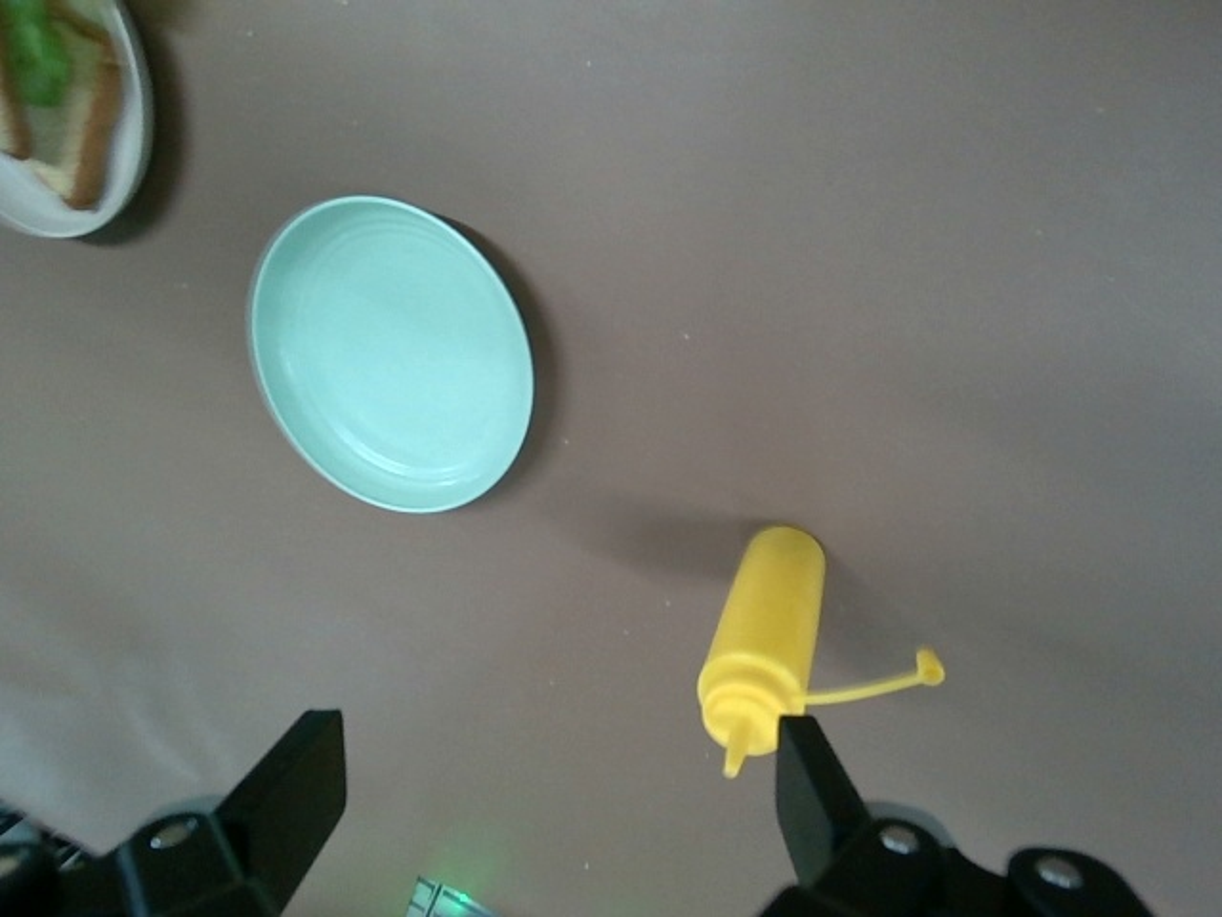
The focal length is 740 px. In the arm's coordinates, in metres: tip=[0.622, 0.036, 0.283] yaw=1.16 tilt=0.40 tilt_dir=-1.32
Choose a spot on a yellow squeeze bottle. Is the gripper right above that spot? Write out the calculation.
Yellow squeeze bottle: pixel (753, 682)
Where the gripper would land: (748, 399)
Offset right in the image ≈ 0.027 m
Offset up in the image ≈ -0.085 m
Image right, in the arm's axes = (cos(yaw), sin(yaw)) = (cos(1.16), sin(1.16)) = (0.399, 0.917)
Image up, in the arm's axes = (-sin(yaw), cos(yaw)) = (-0.917, 0.399)
Move = offset right · image right + offset up · image up = 0.027 · (0.399, 0.917) + (-0.085) · (-0.917, 0.399) = (0.089, -0.009) m
Goal = tip + move = (0.622, 0.036) + (0.089, -0.009) = (0.711, 0.027) m
Length of the move = √(0.089² + (-0.009)²) = 0.089 m
Lined up (within 0.02 m)? 0.089 ≥ 0.02, so no
